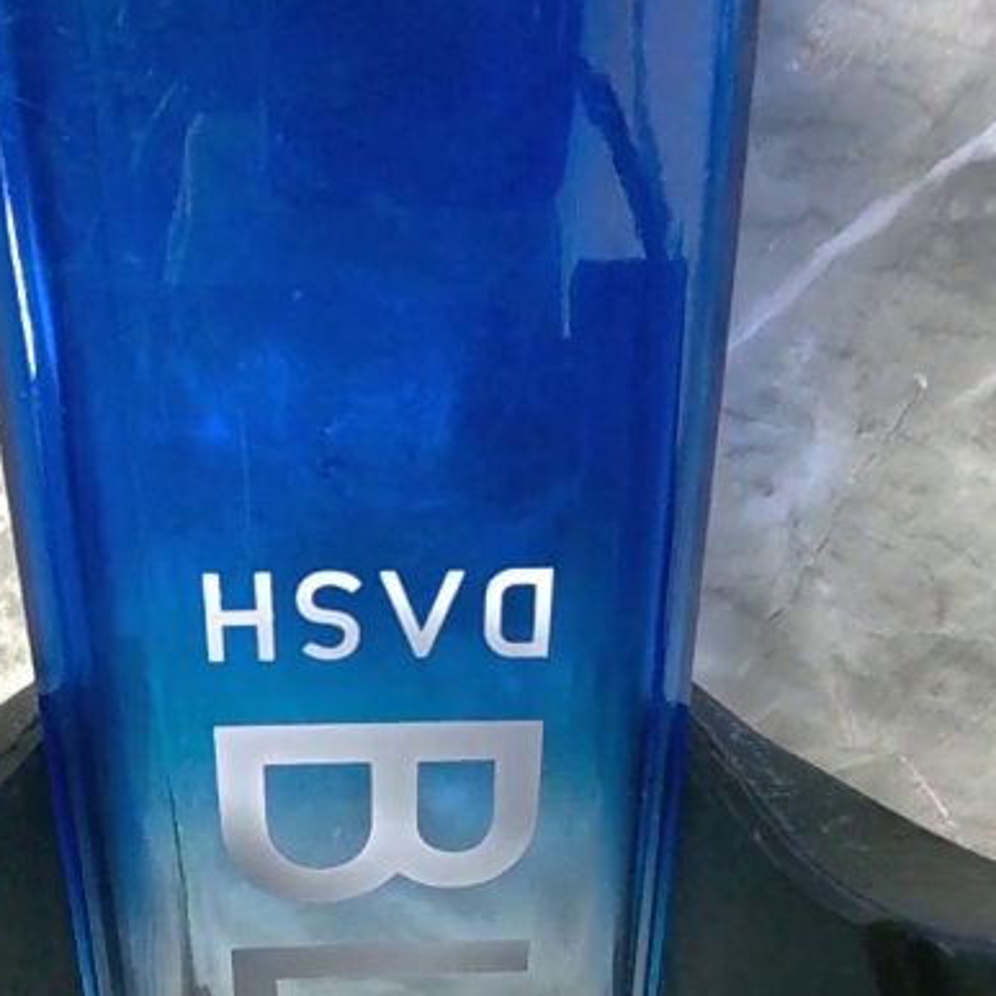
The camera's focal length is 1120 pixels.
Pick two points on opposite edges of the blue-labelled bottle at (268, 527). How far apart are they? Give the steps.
Real size ≈ 6.3 cm
Endpoints: (16, 527), (701, 527)
Apparent size = 701 - 16 = 685 px
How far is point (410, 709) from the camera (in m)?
0.103
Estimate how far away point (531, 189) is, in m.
0.093
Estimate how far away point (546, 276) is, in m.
0.094
